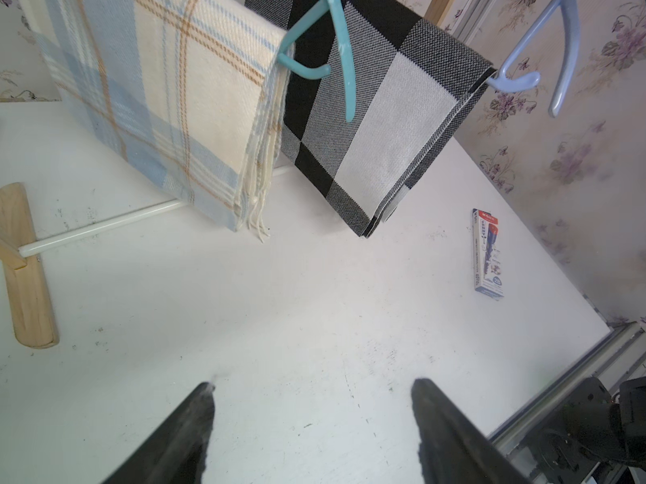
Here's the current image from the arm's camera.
**what is distance of pixel 293,285 to the camera
[cm]**
39.7 cm

**Is pixel 403,422 less than 80 cm away from where the picture was taken?**
yes

**What depth would a depth sensor at the camera report for pixel 89,267? [cm]**
34.1 cm

**For this image, determine the depth of pixel 412,379. [cm]**
38.4 cm

**How far apart are pixel 89,267 and pixel 403,422 in real space, point to point? [cm]**
44.4 cm

**Give me the range from the camera to pixel 159,265. [cm]**
36.2 cm

**Range to pixel 172,313? [cm]**
33.9 cm

**Tell me how far into the scene pixel 103,214 sits, measured from the camera. [cm]**
37.7 cm

